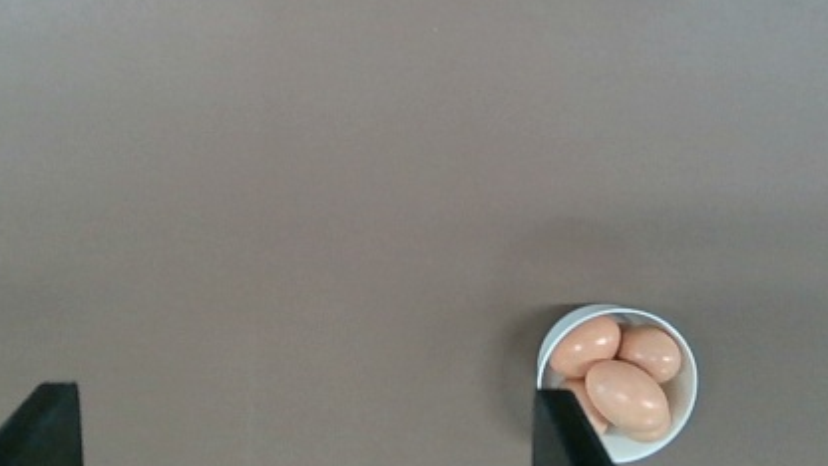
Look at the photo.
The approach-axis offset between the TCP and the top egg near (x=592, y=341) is 38 centimetres.
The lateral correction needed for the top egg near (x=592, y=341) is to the right.
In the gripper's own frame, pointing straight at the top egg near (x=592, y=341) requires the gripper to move down.
